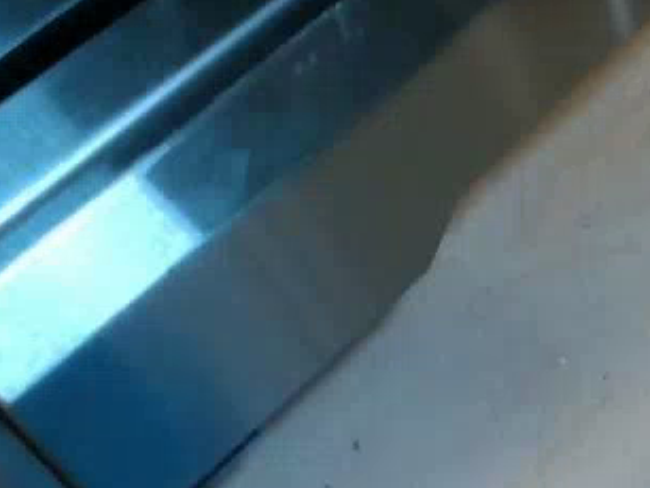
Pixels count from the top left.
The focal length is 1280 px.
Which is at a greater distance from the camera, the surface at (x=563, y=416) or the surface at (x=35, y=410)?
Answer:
The surface at (x=563, y=416).
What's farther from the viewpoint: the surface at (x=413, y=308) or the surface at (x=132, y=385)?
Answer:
The surface at (x=413, y=308).
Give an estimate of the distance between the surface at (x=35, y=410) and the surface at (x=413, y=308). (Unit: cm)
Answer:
7.4 centimetres.
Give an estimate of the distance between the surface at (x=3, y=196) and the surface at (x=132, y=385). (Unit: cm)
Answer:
2.5 centimetres.
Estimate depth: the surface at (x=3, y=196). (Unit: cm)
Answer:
14.3 centimetres.
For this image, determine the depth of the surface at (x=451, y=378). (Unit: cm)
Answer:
19.2 centimetres.
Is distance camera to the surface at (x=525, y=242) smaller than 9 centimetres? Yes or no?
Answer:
No.
